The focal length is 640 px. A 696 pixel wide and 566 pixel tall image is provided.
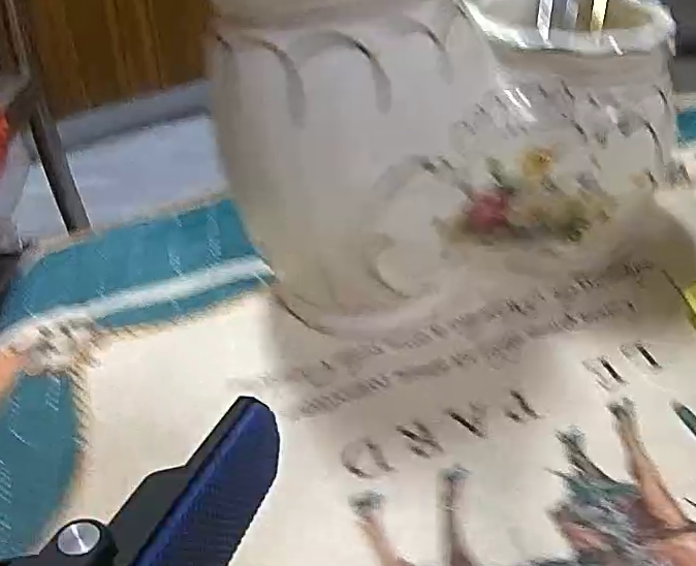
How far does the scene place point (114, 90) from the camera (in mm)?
1525

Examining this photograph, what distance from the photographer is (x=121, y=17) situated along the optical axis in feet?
4.642

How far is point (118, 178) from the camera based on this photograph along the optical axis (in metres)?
1.446

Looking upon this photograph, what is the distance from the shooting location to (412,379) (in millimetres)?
214

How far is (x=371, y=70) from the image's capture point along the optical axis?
0.543 ft

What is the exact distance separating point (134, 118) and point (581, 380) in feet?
5.238

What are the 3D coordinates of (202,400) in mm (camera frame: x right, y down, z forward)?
(-52, 41, 219)

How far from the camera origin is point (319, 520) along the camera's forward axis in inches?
6.99

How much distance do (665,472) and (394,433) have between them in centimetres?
8.4

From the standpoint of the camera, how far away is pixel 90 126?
1.568 meters

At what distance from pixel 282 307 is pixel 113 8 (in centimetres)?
144.2

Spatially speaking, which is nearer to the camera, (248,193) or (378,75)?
(378,75)

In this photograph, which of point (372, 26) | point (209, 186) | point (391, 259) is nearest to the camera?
point (372, 26)

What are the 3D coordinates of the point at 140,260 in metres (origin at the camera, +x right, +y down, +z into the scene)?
(-0.096, -0.008, 0.280)

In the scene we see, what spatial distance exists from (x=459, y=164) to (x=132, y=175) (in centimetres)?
138.8

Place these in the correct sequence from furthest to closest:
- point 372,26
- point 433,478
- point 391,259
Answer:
1. point 391,259
2. point 433,478
3. point 372,26

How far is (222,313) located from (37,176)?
1.530m

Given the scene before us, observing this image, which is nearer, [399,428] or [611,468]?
[611,468]

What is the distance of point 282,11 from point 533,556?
0.160 meters

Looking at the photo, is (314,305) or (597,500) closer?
(597,500)

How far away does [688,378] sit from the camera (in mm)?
192

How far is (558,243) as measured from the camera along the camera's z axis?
227mm

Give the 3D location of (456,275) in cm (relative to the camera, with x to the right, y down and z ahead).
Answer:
(3.9, -0.3, 22.8)
